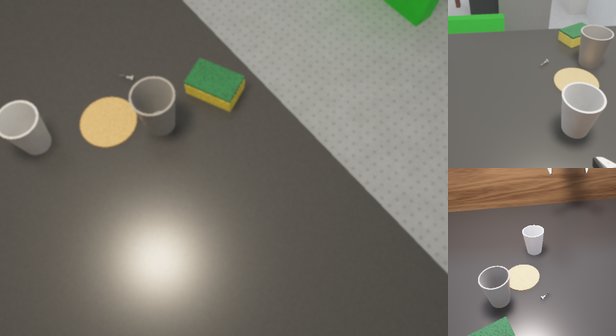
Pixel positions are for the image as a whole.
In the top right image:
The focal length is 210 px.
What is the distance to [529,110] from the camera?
410 mm

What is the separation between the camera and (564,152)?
1.147 ft

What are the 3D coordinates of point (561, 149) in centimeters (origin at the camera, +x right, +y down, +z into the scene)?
(4.9, 10.8, 35.2)

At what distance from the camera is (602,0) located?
84.50 inches

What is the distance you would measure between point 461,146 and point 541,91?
0.197 meters

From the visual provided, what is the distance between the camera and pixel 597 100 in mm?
354

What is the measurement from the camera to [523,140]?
36.0 centimetres

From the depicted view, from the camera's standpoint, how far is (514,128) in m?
0.376

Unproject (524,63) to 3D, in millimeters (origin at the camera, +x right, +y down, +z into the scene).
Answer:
(-18, -50, 522)

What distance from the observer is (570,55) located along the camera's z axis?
1.837ft

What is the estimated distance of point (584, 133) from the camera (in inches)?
14.16
